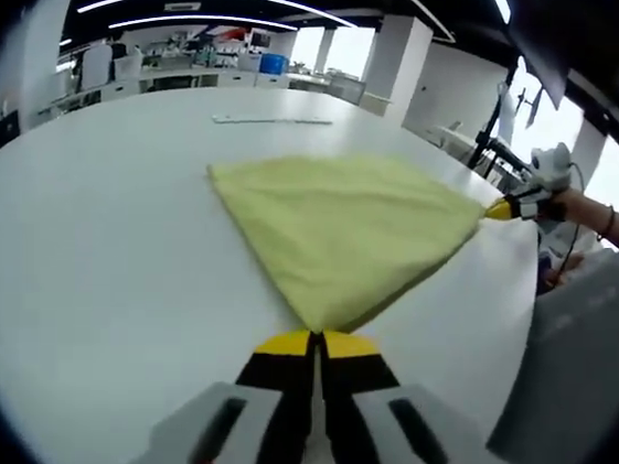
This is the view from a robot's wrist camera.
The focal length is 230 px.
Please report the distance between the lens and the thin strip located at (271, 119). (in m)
Around 0.466m.
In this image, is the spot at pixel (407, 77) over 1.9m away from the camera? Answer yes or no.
yes
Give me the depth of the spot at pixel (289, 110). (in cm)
About 57.9cm.
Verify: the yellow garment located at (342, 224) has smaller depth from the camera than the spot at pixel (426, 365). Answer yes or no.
no
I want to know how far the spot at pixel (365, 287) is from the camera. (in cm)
16.1cm, roughly.
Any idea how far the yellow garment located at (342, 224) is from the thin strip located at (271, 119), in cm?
Around 36.4cm.
